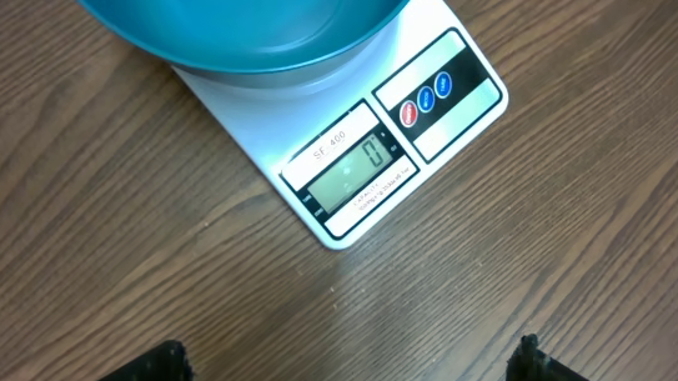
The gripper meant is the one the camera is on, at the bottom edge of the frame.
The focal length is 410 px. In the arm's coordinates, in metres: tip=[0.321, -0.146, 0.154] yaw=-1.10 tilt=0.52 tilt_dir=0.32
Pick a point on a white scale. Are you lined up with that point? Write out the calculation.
White scale: pixel (348, 134)
Spot straight below the gripper: (330, 290)
Offset right in the image ~ 0.008 m
Offset up in the image ~ 0.093 m
Image right, in the arm's axes = (cos(yaw), sin(yaw)) = (cos(-1.10), sin(-1.10)) = (0.454, -0.891)
Image up, in the arm's axes = (-sin(yaw), cos(yaw)) = (0.891, 0.454)
Move = offset right * image right + offset up * image up = 0.008 * (0.454, -0.891) + 0.093 * (0.891, 0.454) = (0.086, 0.035) m
New position = tip + move = (0.321, -0.146) + (0.086, 0.035) = (0.407, -0.111) m
Distance to move = sqrt(0.086**2 + 0.035**2) = 0.093 m
Lined up (within 0.02 m)? 0.093 >= 0.02, so no
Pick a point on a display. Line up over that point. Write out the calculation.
Display: pixel (368, 158)
Spot straight below the gripper: (330, 290)
Offset right in the image ~ 0.021 m
Offset up in the image ~ 0.080 m
Image right, in the arm's axes = (cos(yaw), sin(yaw)) = (cos(-1.10), sin(-1.10)) = (0.454, -0.891)
Image up, in the arm's axes = (-sin(yaw), cos(yaw)) = (0.891, 0.454)
Move = offset right * image right + offset up * image up = 0.021 * (0.454, -0.891) + 0.080 * (0.891, 0.454) = (0.081, 0.018) m
New position = tip + move = (0.321, -0.146) + (0.081, 0.018) = (0.402, -0.128) m
Distance to move = sqrt(0.081**2 + 0.018**2) = 0.083 m
Lined up already (within 0.02 m)? 0.083 >= 0.02, so no
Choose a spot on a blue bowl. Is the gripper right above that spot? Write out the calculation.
Blue bowl: pixel (216, 33)
Spot straight below the gripper: (330, 290)
Offset right in the image ~ -0.064 m
Offset up in the image ~ 0.139 m
Image right, in the arm's axes = (cos(yaw), sin(yaw)) = (cos(-1.10), sin(-1.10)) = (0.454, -0.891)
Image up, in the arm's axes = (-sin(yaw), cos(yaw)) = (0.891, 0.454)
Move = offset right * image right + offset up * image up = -0.064 * (0.454, -0.891) + 0.139 * (0.891, 0.454) = (0.095, 0.120) m
New position = tip + move = (0.321, -0.146) + (0.095, 0.120) = (0.416, -0.026) m
Distance to move = sqrt(0.095**2 + 0.120**2) = 0.153 m
Lined up (within 0.02 m)? 0.153 >= 0.02, so no
